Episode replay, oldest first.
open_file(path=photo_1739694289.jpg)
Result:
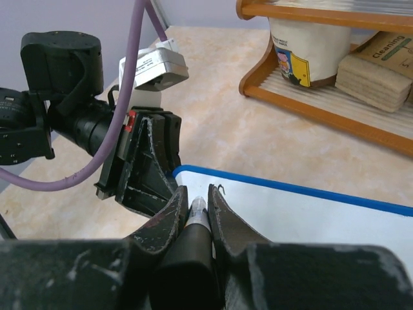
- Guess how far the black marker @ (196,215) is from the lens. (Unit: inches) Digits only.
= 4.5
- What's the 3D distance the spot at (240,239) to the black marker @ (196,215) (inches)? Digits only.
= 1.7
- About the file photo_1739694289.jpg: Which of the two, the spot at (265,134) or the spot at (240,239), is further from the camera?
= spot at (265,134)
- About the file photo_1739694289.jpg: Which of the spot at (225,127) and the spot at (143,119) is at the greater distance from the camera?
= spot at (225,127)
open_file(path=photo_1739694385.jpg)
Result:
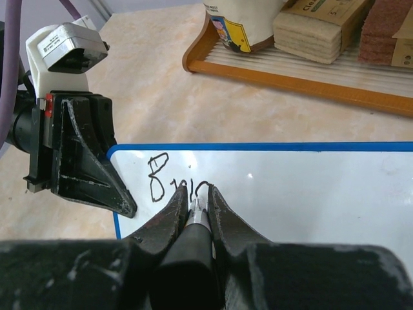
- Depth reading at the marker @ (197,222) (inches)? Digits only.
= 4.0
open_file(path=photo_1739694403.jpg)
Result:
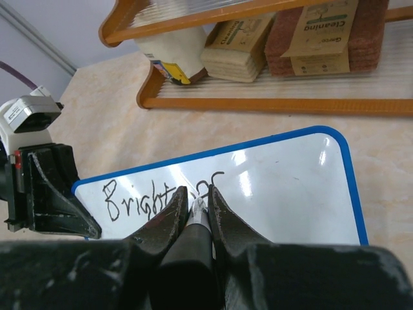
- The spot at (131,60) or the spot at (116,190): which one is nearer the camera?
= spot at (116,190)
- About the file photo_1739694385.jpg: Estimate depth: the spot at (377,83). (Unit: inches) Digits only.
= 12.9
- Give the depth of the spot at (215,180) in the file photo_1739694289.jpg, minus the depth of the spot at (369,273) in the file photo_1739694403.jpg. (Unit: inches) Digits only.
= 8.2
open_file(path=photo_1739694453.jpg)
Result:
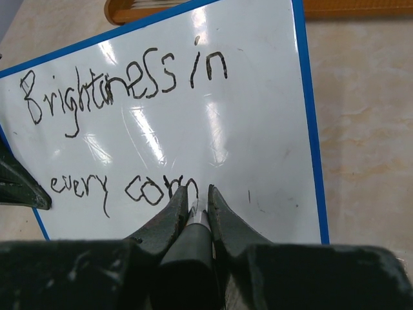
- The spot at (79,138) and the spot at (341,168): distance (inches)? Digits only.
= 9.8
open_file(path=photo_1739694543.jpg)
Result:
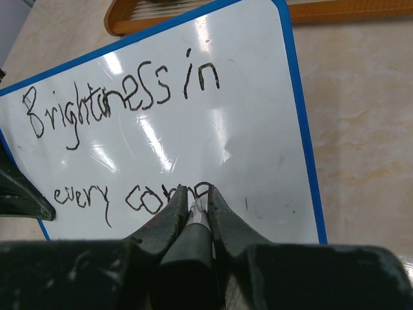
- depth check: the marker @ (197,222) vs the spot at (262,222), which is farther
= spot at (262,222)
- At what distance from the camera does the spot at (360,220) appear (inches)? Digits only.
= 8.6
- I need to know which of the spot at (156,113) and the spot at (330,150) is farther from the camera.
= spot at (330,150)
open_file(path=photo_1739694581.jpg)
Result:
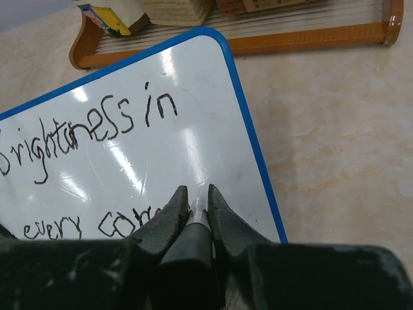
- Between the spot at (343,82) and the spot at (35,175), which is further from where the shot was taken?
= spot at (343,82)
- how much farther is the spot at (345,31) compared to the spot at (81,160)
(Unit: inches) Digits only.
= 2.2
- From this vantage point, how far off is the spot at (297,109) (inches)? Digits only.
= 11.5
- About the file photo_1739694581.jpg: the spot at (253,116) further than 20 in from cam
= No
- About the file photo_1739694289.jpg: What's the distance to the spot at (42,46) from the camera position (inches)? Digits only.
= 8.8
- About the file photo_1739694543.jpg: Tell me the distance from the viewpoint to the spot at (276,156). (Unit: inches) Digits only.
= 7.0
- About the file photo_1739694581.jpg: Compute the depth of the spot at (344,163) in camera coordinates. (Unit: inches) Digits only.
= 9.9
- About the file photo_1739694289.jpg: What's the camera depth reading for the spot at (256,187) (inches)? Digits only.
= 8.7
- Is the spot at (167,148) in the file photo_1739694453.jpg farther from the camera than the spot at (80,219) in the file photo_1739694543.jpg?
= No
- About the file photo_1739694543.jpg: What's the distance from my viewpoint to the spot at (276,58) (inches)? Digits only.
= 6.3
